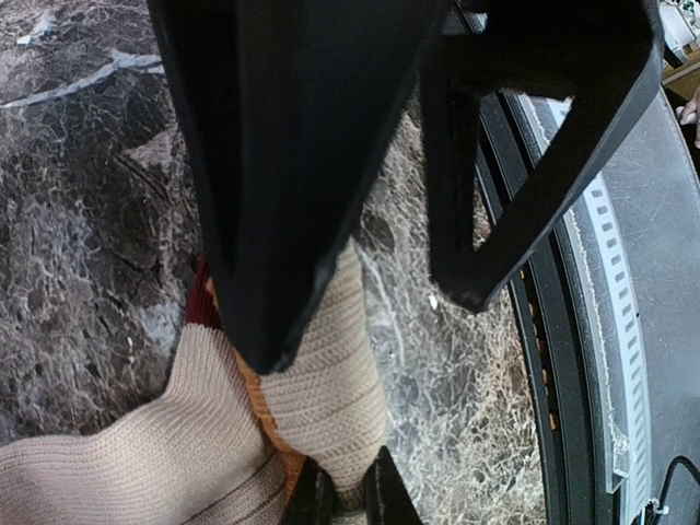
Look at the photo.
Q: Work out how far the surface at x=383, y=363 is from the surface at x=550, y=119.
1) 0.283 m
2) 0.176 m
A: 2
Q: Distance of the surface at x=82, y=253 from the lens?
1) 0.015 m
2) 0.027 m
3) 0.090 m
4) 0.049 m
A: 3
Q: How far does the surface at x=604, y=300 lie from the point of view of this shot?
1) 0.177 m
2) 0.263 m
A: 1
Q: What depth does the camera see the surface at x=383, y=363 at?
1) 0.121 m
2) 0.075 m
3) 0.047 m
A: 1
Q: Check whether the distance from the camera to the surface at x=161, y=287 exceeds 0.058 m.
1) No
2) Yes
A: 2
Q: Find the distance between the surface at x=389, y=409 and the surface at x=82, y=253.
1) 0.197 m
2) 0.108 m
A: 2
